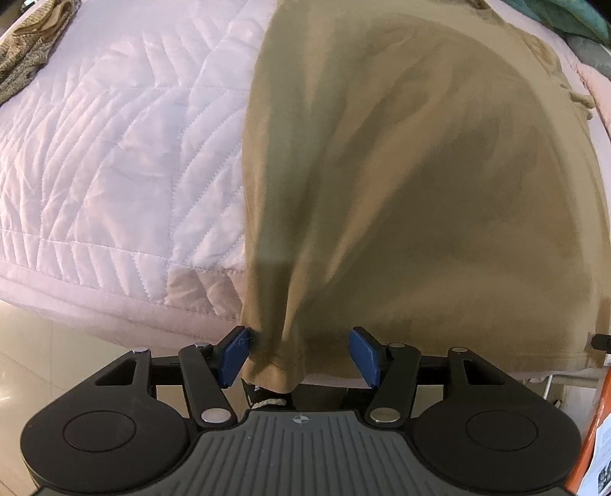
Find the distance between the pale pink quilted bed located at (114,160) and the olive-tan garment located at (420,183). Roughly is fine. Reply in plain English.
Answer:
Measured point to point, the pale pink quilted bed located at (114,160) and the olive-tan garment located at (420,183) are 20 centimeters apart.
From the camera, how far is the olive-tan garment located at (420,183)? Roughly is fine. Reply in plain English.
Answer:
Seen from the camera, the olive-tan garment located at (420,183) lies at a depth of 14 centimeters.
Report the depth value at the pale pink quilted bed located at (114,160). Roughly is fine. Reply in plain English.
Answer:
The pale pink quilted bed located at (114,160) has a depth from the camera of 16 centimeters.
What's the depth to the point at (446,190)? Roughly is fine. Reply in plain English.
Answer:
Measured from the camera, the point at (446,190) is 15 centimeters away.
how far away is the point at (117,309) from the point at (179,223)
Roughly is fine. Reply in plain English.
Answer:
The Euclidean distance from the point at (179,223) to the point at (117,309) measures 6 centimeters.
